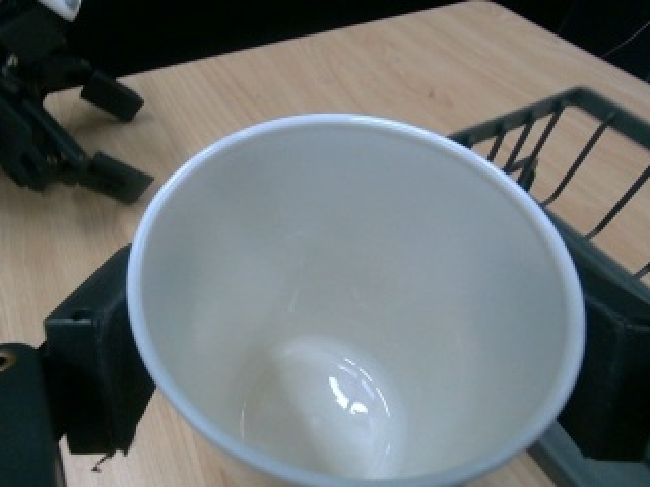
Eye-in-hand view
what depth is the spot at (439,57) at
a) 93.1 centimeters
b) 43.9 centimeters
b)
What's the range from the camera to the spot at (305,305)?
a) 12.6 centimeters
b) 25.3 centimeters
a)
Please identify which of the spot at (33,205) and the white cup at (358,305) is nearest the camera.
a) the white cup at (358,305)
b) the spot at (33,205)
a)
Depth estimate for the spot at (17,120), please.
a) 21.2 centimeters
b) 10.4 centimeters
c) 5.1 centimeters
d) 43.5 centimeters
a)
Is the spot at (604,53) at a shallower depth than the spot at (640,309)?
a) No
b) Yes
a)
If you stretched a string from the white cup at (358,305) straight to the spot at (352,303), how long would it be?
0.2 centimeters.
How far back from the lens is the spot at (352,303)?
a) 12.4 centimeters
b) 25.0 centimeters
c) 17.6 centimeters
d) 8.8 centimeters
a)
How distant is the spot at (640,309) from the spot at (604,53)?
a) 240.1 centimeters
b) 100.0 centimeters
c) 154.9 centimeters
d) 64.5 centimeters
c)
